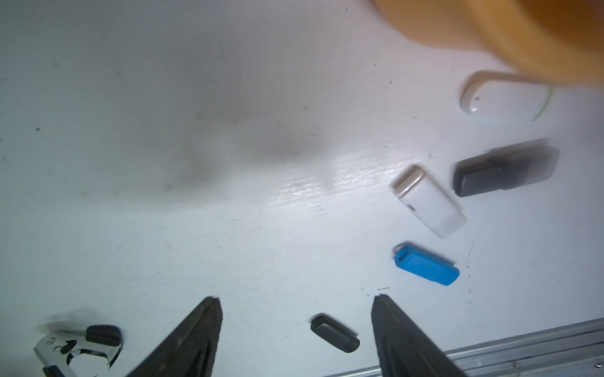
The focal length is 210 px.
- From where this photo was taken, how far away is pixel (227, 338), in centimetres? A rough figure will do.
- I'd estimate 19 centimetres.
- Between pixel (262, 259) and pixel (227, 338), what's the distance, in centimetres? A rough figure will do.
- The distance is about 10 centimetres.
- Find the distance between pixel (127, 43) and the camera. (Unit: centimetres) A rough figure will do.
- Pixel (127, 43) sits about 9 centimetres away.
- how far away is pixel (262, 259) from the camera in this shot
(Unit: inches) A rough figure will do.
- The camera is 6 inches from pixel (262, 259).
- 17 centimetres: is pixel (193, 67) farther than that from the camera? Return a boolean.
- False
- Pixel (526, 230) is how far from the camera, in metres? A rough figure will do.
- 0.15 metres, roughly.
